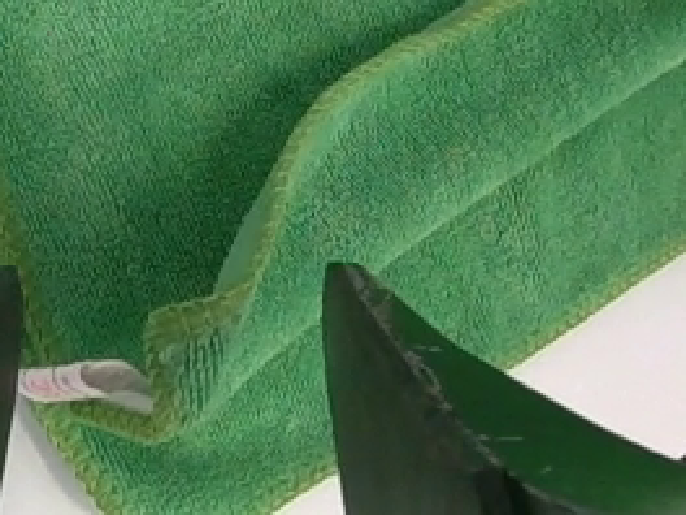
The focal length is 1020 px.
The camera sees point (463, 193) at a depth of 9.3 inches.
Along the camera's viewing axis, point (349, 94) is 8.3 inches out.
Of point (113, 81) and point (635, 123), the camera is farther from point (635, 123).
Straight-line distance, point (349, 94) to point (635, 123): 3.5 inches.
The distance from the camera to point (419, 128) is 8.9 inches.
